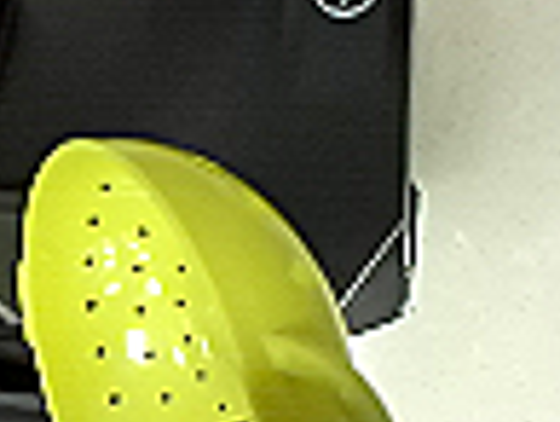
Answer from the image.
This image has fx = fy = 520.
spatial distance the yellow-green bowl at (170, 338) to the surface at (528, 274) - 59.5 cm
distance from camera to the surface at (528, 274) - 68.3 cm
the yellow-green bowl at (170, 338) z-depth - 19.9 cm
